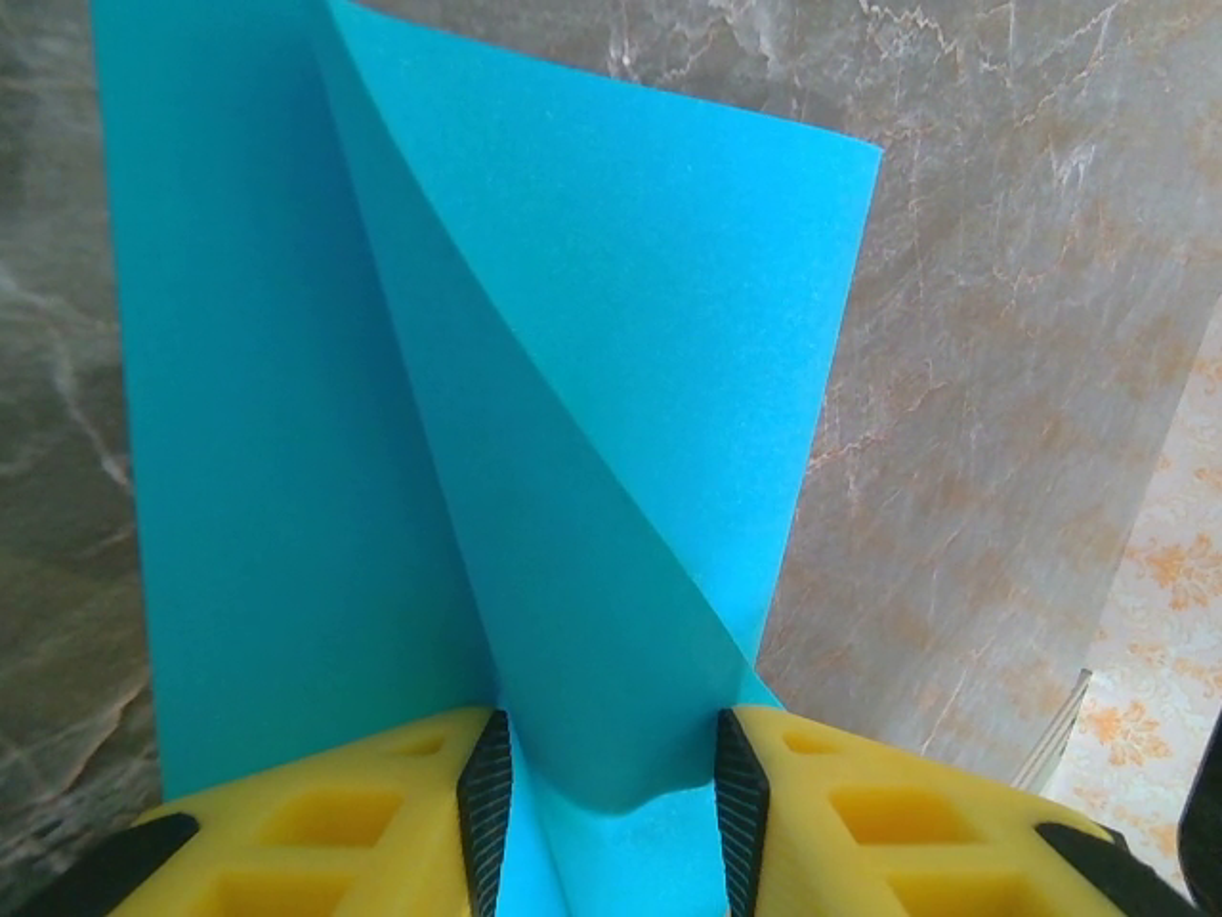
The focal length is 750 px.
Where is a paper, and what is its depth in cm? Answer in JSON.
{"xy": [478, 362], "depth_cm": 7.2}
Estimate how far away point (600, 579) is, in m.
0.084
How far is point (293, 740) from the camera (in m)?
0.072
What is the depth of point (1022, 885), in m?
0.055
